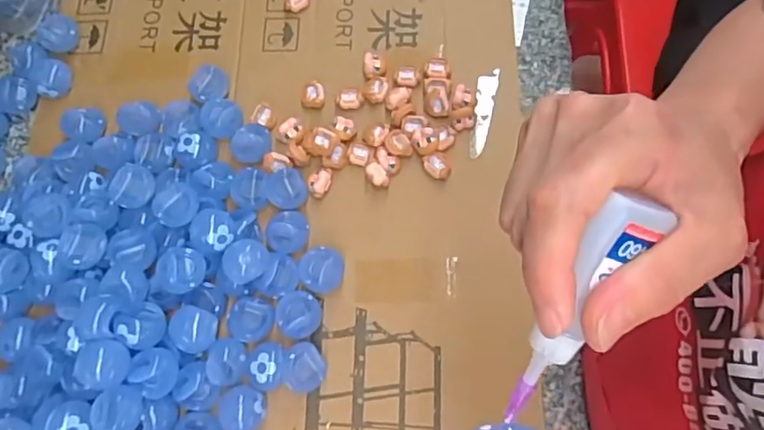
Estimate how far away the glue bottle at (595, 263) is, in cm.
19.8
